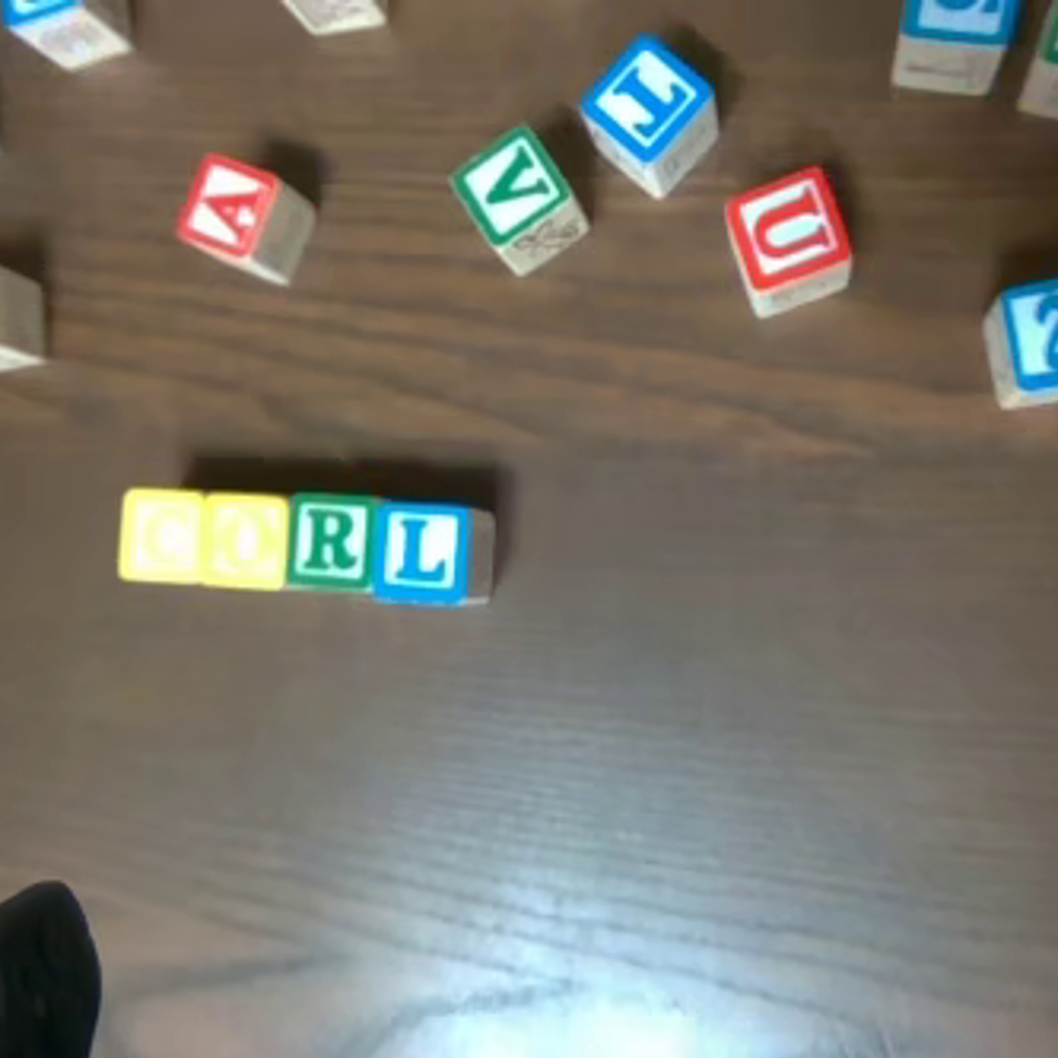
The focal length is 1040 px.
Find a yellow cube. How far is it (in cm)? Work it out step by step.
Position in the image: (246, 519)
Opposite edges: (246, 497), (246, 589)
Span in pixels = 589 - 497 = 92 px
Real span ~ 3.0 cm
Depth = focal length * real span / span in pixels = 1040 * 3.0 / 92 = 33.9 cm
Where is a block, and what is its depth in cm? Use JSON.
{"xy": [1056, 335], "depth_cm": 28.4}
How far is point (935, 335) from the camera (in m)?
0.32
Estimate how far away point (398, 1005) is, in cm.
35.0
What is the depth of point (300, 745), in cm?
35.9
